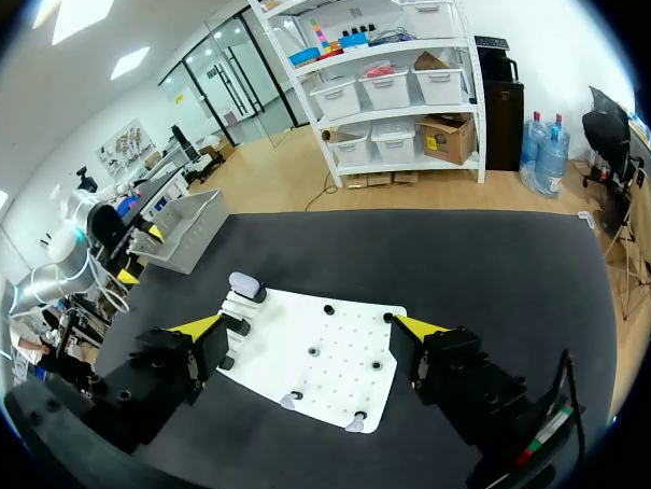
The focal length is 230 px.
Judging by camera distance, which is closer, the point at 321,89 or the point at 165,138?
the point at 321,89

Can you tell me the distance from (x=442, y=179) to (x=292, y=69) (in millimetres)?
1315

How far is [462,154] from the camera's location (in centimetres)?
122.3

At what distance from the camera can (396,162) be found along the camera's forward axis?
151.2cm

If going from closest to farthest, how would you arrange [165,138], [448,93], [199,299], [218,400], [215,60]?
[218,400]
[199,299]
[448,93]
[215,60]
[165,138]

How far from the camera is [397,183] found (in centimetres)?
164.3

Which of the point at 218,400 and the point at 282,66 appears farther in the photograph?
the point at 282,66

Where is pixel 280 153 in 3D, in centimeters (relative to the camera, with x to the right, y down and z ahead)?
(-60.1, -122.4, 285.4)

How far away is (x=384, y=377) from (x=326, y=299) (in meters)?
0.135

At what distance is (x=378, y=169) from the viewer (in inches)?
63.01

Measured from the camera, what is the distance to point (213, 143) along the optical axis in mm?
3579

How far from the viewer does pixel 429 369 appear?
6.6 cm

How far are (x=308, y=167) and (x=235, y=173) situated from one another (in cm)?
132.4

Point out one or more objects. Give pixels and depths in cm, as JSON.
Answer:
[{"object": "white board", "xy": [329, 360], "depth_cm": 25.1}, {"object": "earbuds", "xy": [356, 422], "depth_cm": 16.9}, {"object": "earbud case", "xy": [244, 282], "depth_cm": 31.7}, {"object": "box", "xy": [190, 228], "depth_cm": 46.9}]

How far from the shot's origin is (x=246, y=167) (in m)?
2.988

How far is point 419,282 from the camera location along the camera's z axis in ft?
0.934

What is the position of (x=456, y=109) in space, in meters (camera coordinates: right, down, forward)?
(0.803, -0.805, 1.025)

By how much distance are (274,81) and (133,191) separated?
270.2 centimetres
